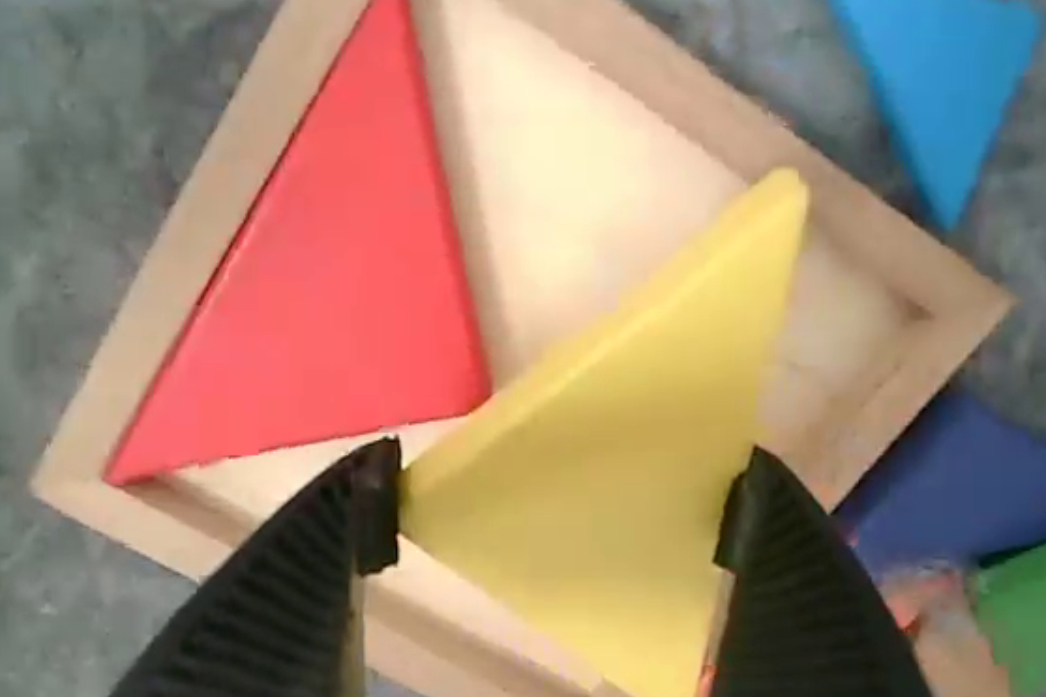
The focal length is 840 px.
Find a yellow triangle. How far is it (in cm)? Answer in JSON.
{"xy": [625, 484], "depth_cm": 12.3}
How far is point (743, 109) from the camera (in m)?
0.134
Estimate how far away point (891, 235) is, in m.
0.139
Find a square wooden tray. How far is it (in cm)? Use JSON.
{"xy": [214, 201], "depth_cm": 14.0}
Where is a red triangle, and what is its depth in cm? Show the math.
Pixel: (321, 336)
Opposite edges: (246, 222), (483, 355)
Size in pixels = sqrt((483 - 246)^2 + (355 - 222)^2) = 272 px
Real size ≈ 4.5 cm
Depth = focal length * real size / size in pixels = 840 * 4.5 / 272 = 13.9 cm
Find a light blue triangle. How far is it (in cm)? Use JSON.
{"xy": [941, 62], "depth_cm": 12.9}
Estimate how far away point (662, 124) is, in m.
0.139
